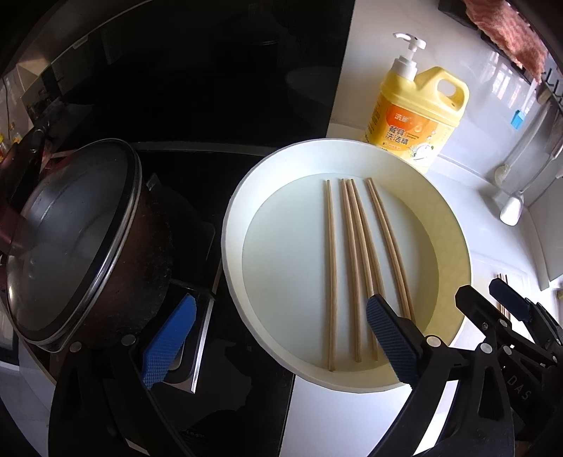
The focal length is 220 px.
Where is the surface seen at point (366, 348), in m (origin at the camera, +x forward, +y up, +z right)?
(0.191, -0.119, 0.088)

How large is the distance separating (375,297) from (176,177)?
1.080ft

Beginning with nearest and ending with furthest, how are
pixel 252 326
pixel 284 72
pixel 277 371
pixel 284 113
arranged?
pixel 252 326 → pixel 277 371 → pixel 284 72 → pixel 284 113

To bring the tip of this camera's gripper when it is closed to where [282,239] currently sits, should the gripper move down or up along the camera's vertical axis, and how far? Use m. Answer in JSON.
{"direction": "up", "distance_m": 0.030}

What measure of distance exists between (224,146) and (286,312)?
0.938 feet

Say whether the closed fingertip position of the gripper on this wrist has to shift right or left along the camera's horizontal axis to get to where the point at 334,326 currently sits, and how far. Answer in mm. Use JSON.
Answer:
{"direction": "right", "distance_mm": 53}

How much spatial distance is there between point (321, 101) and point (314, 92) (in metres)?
0.016

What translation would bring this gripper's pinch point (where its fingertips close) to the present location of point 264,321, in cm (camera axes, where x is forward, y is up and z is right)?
(7.0, -5.1, -1.7)

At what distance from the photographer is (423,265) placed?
0.791 feet

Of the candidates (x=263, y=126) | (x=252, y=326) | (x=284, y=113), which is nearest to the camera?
(x=252, y=326)

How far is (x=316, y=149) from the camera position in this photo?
0.259m

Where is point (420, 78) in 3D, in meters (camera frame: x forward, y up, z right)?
(0.188, 0.214, 0.188)

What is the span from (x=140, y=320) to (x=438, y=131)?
0.426 meters

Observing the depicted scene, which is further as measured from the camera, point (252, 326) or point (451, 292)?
point (451, 292)

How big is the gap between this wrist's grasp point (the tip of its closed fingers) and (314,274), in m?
0.104

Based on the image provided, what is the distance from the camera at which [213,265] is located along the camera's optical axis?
229 millimetres

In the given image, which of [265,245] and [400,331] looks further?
[265,245]

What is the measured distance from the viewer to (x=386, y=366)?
6.96 inches

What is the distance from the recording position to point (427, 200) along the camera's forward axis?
9.88 inches

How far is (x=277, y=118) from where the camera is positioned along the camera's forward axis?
0.944 ft

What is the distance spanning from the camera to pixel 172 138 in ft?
1.101

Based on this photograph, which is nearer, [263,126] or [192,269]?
[192,269]

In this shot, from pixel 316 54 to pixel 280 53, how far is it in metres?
0.044

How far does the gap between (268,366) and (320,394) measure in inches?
2.61

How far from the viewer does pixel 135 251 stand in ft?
0.382

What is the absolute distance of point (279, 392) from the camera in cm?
18.6

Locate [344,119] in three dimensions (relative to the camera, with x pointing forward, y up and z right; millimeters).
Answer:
(346, 214, 116)
